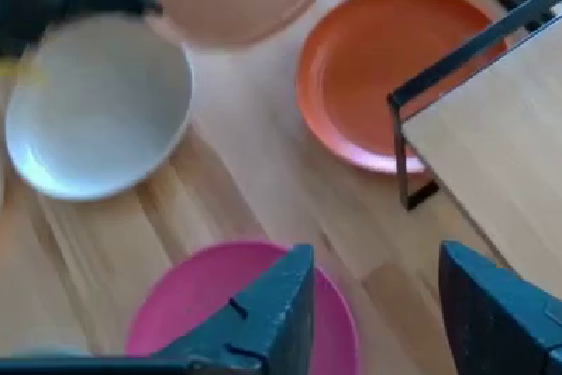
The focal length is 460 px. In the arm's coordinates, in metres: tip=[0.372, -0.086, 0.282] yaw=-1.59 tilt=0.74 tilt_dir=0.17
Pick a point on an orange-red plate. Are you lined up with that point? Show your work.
Orange-red plate: pixel (393, 28)
Going straight down, the gripper lands at: (407, 331)
Offset right in the image: about 0.002 m
Offset up in the image: about 0.289 m
Image right, in the arm's axes = (cos(yaw), sin(yaw)) = (cos(-1.59), sin(-1.59)) = (-0.019, -1.000)
Image up, in the arm's axes = (-sin(yaw), cos(yaw)) = (1.000, -0.019)
Move = offset right * image right + offset up * image up = 0.002 * (-0.019, -1.000) + 0.289 * (1.000, -0.019) = (0.289, -0.007) m
New position = tip + move = (0.372, -0.086) + (0.289, -0.007) = (0.661, -0.093) m
Distance to move = sqrt(0.289^2 + (-0.007)^2) = 0.289 m
Lined up (within 0.02 m)? 0.289 >= 0.02, so no
